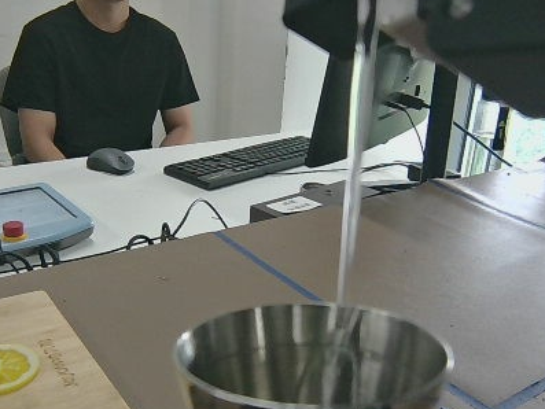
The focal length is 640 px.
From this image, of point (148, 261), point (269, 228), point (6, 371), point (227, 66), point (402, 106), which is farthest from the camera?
point (227, 66)

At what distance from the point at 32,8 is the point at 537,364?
2.331 metres

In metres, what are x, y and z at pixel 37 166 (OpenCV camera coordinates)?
(-0.480, -0.077, 1.295)

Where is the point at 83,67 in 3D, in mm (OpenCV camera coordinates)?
(-493, -355, 1657)

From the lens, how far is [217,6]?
8.372 ft

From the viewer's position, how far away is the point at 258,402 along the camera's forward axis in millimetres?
188

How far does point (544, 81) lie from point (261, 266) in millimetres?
596

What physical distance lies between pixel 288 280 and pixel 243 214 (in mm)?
460

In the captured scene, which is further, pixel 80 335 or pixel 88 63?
pixel 88 63

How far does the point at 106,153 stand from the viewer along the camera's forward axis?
51.75 inches

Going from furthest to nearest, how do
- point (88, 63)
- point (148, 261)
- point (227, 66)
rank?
point (227, 66)
point (88, 63)
point (148, 261)

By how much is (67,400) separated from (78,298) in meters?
0.181

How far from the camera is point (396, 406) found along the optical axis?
19.2 centimetres

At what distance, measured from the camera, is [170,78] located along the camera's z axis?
5.942ft

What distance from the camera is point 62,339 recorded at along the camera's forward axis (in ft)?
1.658

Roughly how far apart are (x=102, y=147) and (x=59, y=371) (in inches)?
52.19

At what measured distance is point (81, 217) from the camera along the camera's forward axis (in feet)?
3.204

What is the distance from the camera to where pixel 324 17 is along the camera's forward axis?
0.192m

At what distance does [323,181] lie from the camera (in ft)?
4.390

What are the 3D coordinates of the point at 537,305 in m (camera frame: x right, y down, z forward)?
(0.271, 0.103, 0.658)

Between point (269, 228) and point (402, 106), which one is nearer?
point (269, 228)

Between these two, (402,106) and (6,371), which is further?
(402,106)

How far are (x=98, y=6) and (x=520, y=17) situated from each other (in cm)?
168.6
